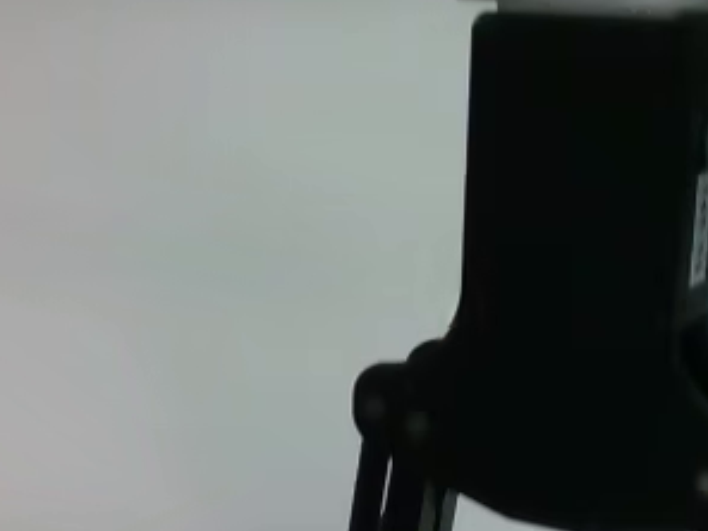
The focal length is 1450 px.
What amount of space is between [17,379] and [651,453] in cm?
23.9

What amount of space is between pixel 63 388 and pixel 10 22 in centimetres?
26.1

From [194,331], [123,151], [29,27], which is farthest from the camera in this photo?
[29,27]

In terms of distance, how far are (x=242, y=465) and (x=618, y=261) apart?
193mm

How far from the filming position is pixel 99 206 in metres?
0.516

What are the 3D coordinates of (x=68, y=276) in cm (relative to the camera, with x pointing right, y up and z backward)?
(-9.3, -0.4, -47.8)

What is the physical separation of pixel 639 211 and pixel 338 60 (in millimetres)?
412

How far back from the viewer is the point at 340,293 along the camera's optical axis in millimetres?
481

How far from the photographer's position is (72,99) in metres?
0.583

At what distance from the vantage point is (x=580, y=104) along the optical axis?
0.231m

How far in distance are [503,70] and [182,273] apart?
0.866ft

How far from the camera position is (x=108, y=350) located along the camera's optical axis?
445mm

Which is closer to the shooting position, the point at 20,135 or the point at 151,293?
the point at 151,293

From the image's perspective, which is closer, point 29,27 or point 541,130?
point 541,130

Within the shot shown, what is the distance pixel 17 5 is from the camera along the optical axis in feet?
2.145

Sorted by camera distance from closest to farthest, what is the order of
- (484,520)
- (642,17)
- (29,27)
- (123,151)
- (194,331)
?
(642,17) → (484,520) → (194,331) → (123,151) → (29,27)

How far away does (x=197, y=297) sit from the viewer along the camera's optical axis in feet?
1.549

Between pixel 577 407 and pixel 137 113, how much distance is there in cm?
36.5

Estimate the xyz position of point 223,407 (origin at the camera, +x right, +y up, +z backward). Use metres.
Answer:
(-0.038, -0.042, -0.425)

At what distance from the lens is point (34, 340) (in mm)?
446

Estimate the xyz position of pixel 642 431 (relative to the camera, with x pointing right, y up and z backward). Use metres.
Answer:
(0.048, -0.028, -0.241)

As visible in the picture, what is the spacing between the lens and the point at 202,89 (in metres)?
0.600

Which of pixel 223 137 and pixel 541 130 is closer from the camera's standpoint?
pixel 541 130
